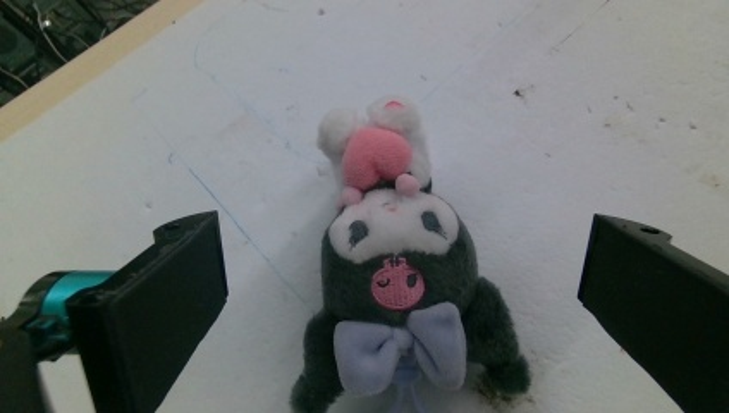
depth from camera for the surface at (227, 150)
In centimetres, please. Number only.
23.7
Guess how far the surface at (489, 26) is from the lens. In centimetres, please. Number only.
24.6
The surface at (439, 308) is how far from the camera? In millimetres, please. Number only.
131
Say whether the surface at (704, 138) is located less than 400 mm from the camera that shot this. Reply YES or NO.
YES
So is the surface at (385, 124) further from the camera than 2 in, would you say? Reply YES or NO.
YES
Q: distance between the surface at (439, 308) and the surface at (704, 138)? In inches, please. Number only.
6.9
